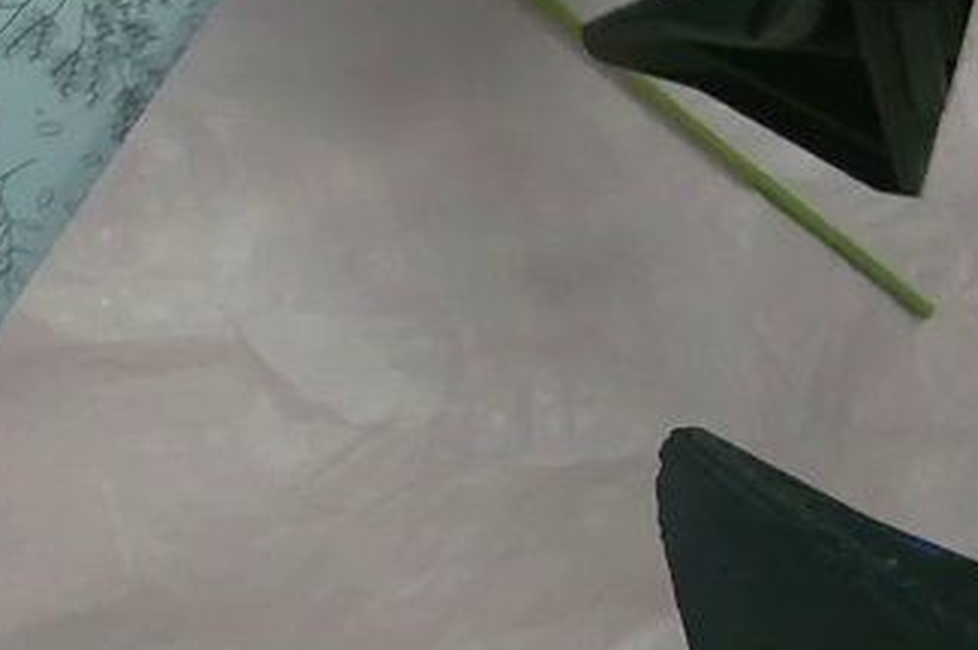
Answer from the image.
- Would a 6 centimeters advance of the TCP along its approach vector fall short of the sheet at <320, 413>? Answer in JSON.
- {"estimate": true}
